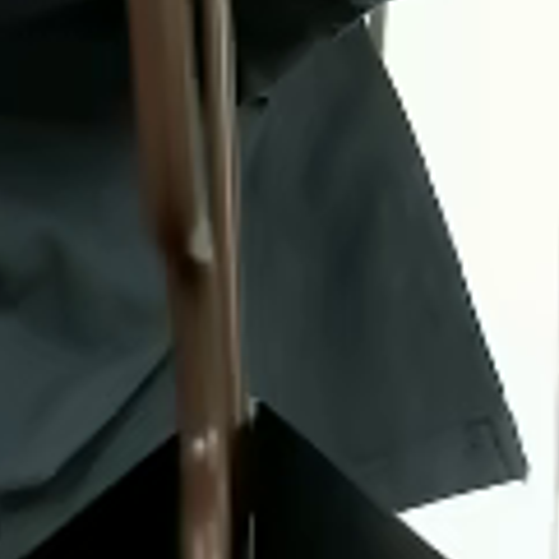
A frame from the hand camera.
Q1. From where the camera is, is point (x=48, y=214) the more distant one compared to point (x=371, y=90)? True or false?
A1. False.

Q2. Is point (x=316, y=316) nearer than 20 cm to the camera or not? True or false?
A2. False.

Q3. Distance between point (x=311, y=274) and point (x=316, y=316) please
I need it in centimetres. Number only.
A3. 1.3

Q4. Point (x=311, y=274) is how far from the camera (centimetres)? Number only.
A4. 34.3

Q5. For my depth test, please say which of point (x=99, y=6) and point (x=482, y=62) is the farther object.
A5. point (x=482, y=62)

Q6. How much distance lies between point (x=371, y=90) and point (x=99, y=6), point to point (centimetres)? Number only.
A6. 9.6

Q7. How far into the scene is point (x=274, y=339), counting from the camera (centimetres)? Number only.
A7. 33.3

